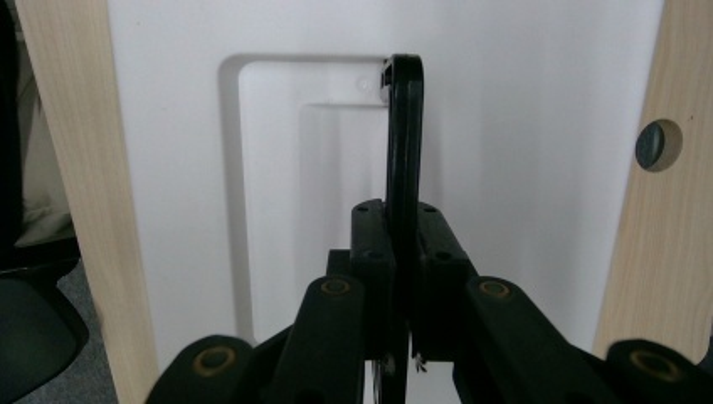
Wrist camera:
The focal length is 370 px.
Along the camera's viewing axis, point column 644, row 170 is 35 centimeters out.
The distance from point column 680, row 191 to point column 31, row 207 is 65 centimeters.
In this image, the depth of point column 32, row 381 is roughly 27 centimeters.
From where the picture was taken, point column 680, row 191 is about 35 centimeters away.
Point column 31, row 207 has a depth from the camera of 37 centimeters.
